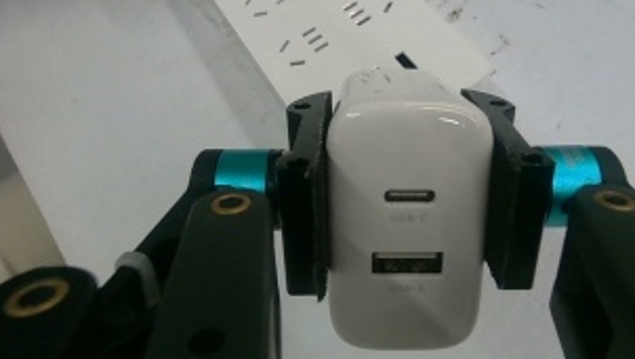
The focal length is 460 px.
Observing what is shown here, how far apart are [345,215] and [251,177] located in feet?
0.070

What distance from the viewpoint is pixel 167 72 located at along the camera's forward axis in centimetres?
27.9

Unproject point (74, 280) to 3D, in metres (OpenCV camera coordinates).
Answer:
(-0.032, 0.013, 0.064)

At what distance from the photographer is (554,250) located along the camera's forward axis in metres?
0.186

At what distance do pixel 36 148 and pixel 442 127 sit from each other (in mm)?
269

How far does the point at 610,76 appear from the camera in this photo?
20.7 centimetres

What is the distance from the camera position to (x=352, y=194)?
9.6 centimetres

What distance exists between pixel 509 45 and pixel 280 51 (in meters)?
0.119

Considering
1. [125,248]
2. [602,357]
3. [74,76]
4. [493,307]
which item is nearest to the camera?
[602,357]

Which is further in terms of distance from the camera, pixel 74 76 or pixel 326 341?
pixel 74 76

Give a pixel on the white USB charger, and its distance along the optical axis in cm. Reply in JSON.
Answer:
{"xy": [404, 219], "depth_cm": 9.6}

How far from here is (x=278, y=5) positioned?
0.239 metres

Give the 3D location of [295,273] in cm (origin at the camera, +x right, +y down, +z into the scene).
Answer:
(-0.4, 1.9, 9.3)

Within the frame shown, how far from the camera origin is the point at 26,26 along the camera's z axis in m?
0.330

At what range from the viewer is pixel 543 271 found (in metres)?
0.184

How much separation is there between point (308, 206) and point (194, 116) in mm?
191

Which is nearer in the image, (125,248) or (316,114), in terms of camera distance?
(316,114)

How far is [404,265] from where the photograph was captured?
0.100 meters
